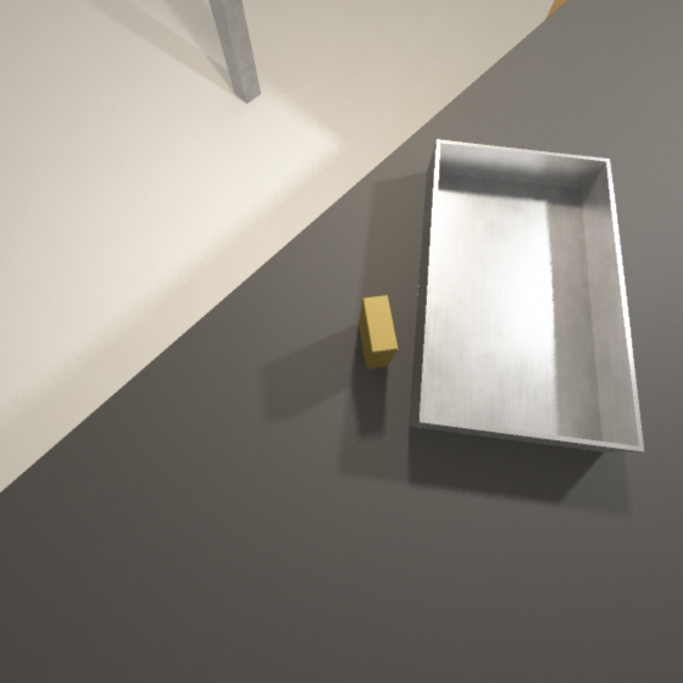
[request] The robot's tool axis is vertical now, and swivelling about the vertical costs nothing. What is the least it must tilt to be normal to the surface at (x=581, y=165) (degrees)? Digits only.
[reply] 89
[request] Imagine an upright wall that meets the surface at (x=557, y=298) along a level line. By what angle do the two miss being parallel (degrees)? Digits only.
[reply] 90
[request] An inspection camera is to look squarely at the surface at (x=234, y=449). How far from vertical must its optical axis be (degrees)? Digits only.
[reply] 0
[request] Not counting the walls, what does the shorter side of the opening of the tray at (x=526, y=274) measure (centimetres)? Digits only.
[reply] 18
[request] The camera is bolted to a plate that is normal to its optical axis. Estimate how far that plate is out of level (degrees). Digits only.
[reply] 18
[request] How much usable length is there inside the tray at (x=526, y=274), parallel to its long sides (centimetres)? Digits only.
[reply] 31
